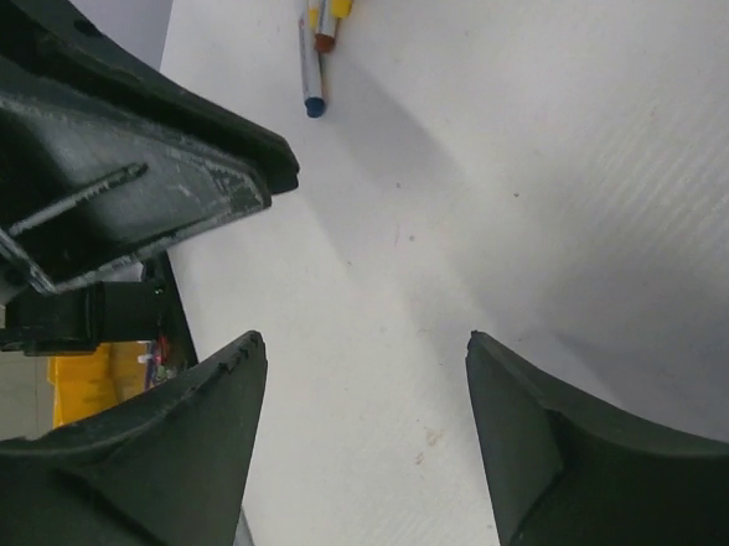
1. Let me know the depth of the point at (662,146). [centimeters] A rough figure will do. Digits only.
12
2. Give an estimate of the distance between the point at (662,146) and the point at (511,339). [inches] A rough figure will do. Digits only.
3
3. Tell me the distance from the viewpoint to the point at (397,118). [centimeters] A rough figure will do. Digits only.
21
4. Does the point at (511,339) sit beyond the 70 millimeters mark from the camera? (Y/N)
Y.
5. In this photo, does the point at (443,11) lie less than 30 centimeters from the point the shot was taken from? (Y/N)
Y.
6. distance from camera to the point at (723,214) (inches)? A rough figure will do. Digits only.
4
